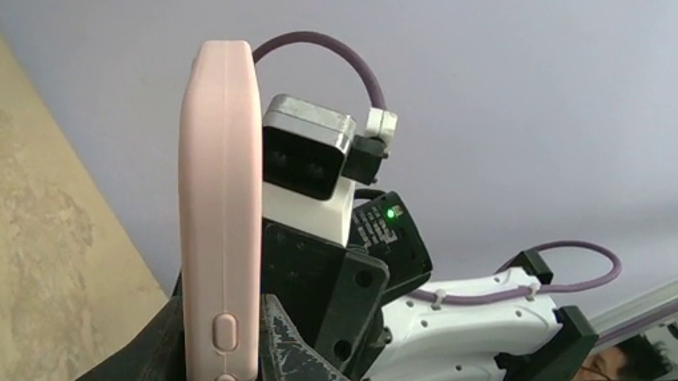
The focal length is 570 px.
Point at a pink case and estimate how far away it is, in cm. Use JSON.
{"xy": [221, 125], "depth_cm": 8.5}
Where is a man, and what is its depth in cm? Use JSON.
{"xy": [605, 364], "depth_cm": 76.5}
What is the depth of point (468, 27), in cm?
69.8
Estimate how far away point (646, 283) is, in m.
0.772
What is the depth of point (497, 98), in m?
0.718
